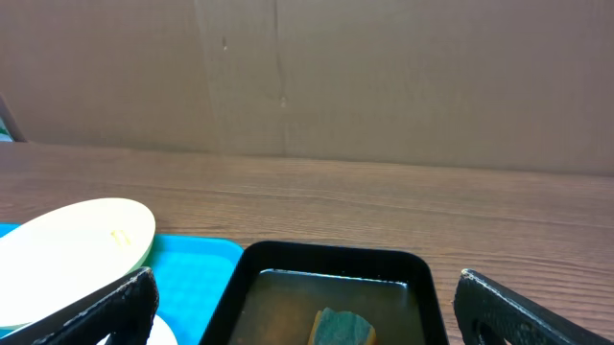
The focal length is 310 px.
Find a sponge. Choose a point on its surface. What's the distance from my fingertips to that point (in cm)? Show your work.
Where the fingertips would meet: at (303, 285), depth ≈ 9.5 cm
Sponge: at (342, 329), depth ≈ 25.0 cm
Ahead = object depth − fingertip depth = 25.0 − 9.5 = 15.5 cm
Right of the fingertips ≈ 3.1 cm
Down from the fingertips ≈ 9.3 cm
Distance = √(ahead² + right² + down²) = √(15.5² + 3.1² + 9.3²) = 18.3 cm
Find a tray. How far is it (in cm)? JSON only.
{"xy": [295, 278], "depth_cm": 33.7}
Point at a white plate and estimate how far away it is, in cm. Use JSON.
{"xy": [75, 248], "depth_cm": 38.2}
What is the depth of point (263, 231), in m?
0.42
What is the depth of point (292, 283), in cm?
33.2
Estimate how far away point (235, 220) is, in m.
0.45
